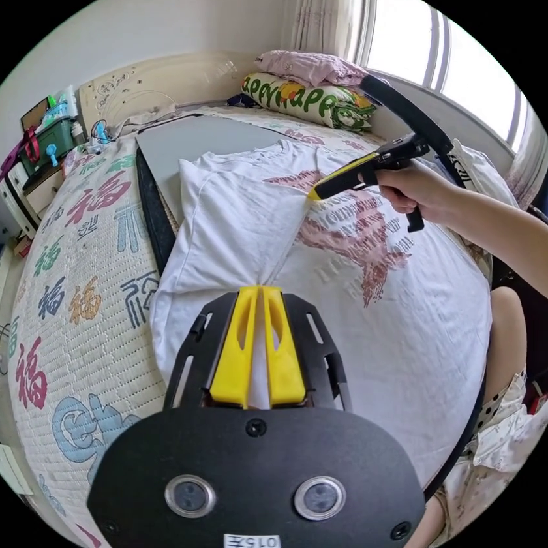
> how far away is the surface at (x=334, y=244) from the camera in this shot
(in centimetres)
Its depth is about 26.2 cm.
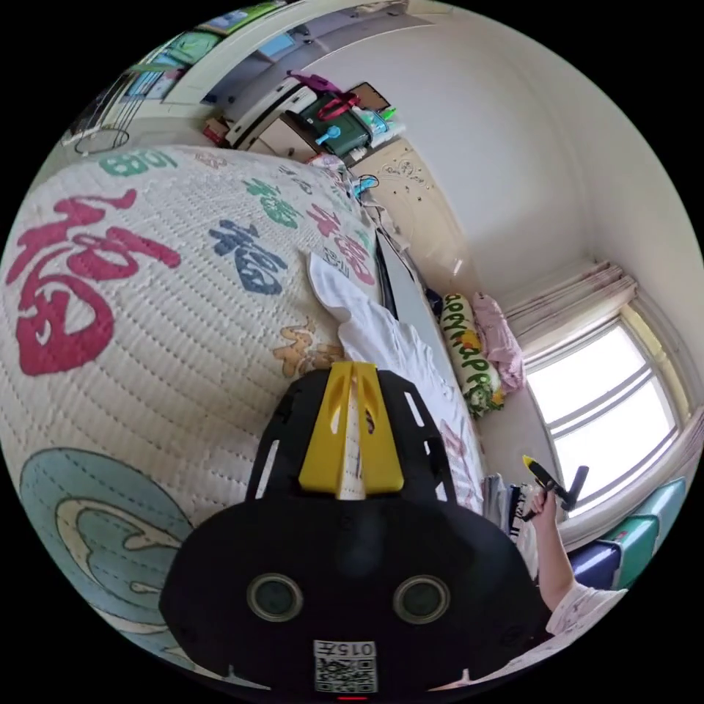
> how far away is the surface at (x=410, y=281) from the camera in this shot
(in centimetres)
Its depth is about 108.3 cm.
